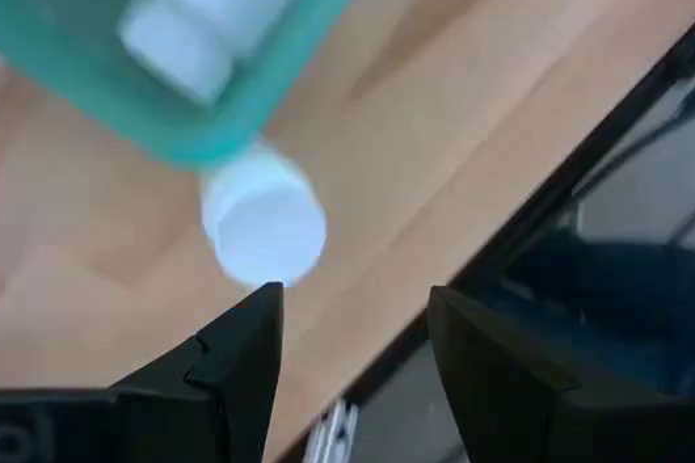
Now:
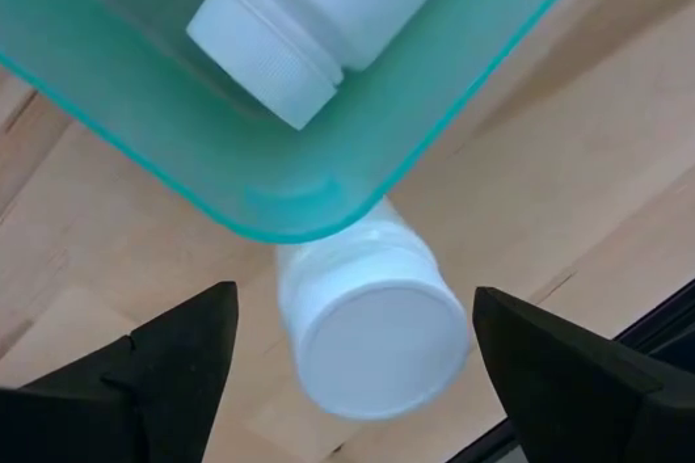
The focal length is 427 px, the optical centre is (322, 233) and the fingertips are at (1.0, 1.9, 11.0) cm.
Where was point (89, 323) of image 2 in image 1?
[58, 278]
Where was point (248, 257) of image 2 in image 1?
[182, 208]
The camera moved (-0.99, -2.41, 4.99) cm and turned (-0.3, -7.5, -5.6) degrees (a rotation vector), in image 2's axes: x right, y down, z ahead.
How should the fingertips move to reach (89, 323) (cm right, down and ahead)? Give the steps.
Same point in image 1: (58, 278)
Lens distortion: small
Corrected for the turn = (58, 278) rotated by (0.3, 7.5, 5.6) degrees = (127, 251)
Parallax in y = 251 - 323 = -72 px
Pixels from centre = 251 - 233 = 18 px
Depth = (focal length * move down - pixels from centre * move ahead) / parallax = (427 * (-2.41) - 18 * 4.99) / (-72) = (-1029.07 - 89.82) / (-72) = -1118.89 / (-72) = 15.5 cm
Right of the camera = (x - centre x) * depth / focal length = (89 - 322) * 15.5 / 427 = -8.5 cm
Down from the camera = (y - centre y) * depth / focal length = (323 - 233) * 15.5 / 427 = 3.3 cm
Offset = (right, down, depth) - fingertips = (-8.5, 3.3, 15.5) - (1.0, 1.9, 11.0) = (-9.5, 1.4, 4.5) cm
Is that point where the fingertips would close? no
